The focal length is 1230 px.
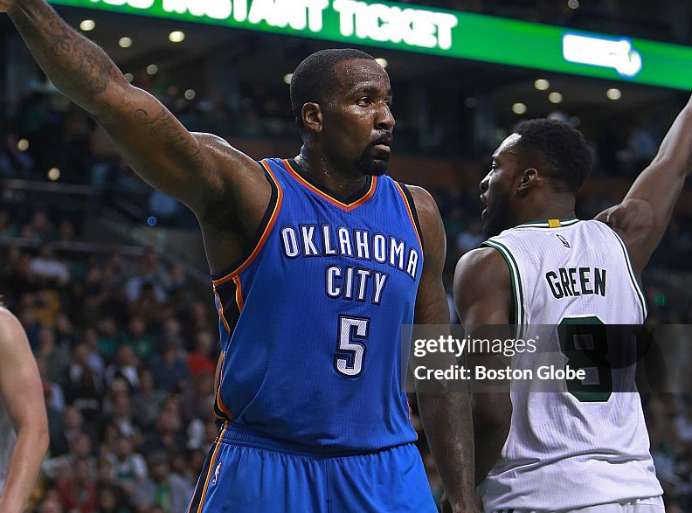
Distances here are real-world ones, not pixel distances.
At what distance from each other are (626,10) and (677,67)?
481cm

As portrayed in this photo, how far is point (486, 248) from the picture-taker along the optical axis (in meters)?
4.09

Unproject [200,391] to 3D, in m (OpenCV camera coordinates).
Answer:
(-1.48, 1.38, 12.51)

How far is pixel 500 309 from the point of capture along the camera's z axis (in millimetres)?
3989

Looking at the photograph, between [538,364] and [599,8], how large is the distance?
76.5 ft

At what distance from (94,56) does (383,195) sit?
1054 mm

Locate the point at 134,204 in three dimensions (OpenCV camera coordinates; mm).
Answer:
(-3203, -782, 18558)

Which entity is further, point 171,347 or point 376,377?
point 171,347

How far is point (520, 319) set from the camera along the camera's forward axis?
13.0ft

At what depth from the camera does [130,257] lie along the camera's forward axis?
1652cm

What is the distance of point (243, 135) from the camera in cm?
2141

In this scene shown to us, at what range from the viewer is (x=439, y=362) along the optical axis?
3.86 m

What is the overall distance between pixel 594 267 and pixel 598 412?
0.48 m

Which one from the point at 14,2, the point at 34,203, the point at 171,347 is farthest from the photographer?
the point at 34,203

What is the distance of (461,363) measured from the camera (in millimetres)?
3867

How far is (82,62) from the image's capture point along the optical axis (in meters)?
3.00

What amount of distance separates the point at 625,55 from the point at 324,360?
862 inches

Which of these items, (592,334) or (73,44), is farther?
(592,334)

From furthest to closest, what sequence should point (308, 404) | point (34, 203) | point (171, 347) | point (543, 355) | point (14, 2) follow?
point (34, 203) → point (171, 347) → point (543, 355) → point (308, 404) → point (14, 2)

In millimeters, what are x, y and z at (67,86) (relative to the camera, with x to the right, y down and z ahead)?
(-694, -425, 3042)

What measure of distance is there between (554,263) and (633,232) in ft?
1.79

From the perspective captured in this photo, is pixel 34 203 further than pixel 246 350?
Yes

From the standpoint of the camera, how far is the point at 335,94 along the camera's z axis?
12.0 feet
